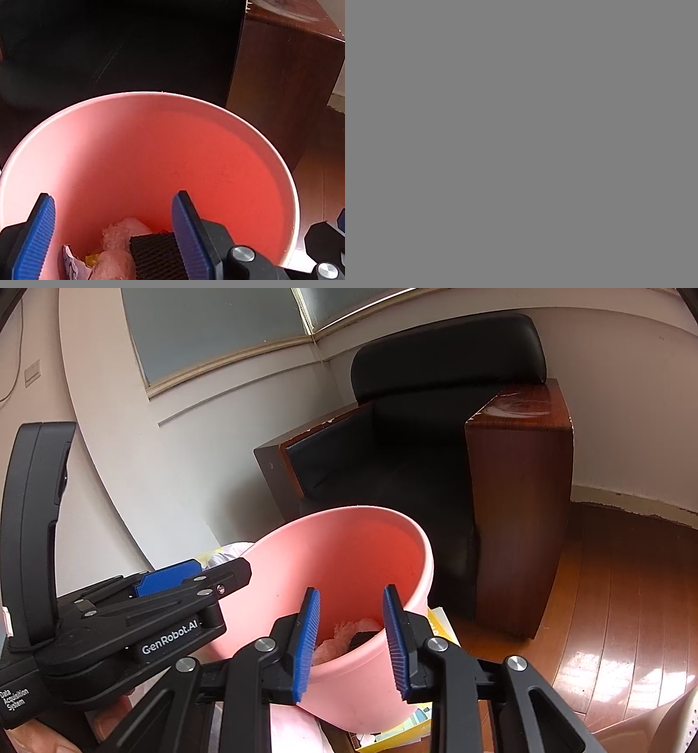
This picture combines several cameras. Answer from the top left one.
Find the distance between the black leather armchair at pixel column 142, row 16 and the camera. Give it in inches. 34.8 in
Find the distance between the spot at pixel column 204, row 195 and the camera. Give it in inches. 12.9 in
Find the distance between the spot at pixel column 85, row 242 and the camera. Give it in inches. 13.2 in
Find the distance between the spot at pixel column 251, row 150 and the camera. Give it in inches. 10.4 in
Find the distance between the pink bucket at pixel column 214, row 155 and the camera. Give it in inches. 11.8 in
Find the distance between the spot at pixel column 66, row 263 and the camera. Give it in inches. 11.3 in
